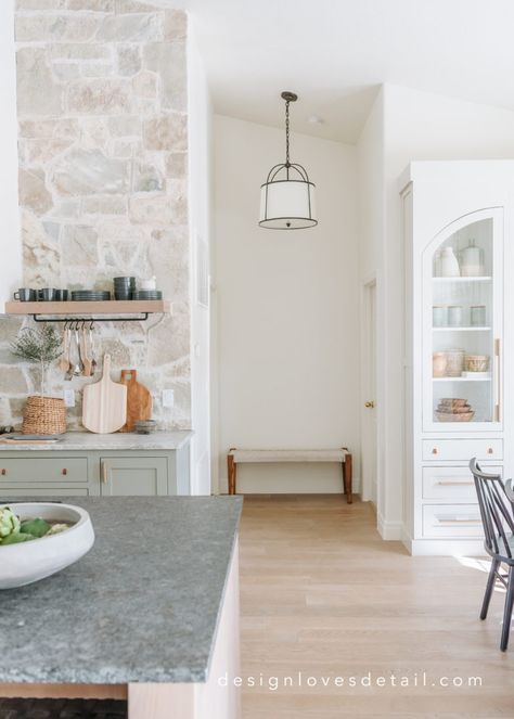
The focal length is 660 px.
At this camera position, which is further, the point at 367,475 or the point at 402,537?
the point at 367,475

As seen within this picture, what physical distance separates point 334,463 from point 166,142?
3.46 m

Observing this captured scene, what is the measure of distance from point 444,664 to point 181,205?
2924mm

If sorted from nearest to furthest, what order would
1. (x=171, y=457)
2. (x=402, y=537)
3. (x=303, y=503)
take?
(x=171, y=457) → (x=402, y=537) → (x=303, y=503)

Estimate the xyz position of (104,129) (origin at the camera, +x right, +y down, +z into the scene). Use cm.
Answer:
(-96, -144, 412)

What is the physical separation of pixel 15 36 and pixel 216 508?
349 cm

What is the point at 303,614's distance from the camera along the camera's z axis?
11.5ft

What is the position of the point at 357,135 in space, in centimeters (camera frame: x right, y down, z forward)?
(91, -203, 594)

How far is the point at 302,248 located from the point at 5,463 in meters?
3.55

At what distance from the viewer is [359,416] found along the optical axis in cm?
626

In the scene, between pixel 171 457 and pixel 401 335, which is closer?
pixel 171 457

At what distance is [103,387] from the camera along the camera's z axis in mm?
4113

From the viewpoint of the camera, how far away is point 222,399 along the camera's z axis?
6293mm

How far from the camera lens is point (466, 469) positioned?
14.6 ft

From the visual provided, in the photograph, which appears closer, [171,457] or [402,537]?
[171,457]

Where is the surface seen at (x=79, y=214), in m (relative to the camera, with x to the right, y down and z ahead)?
(-1.11, -0.91, 4.13)

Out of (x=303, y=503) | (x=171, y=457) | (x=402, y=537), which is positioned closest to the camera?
(x=171, y=457)

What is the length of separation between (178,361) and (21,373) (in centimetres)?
100

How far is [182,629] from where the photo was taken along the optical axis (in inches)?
46.8

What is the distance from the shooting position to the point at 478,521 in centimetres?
446

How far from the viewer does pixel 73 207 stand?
163 inches

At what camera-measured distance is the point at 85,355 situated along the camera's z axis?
13.4ft

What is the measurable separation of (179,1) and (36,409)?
2619mm
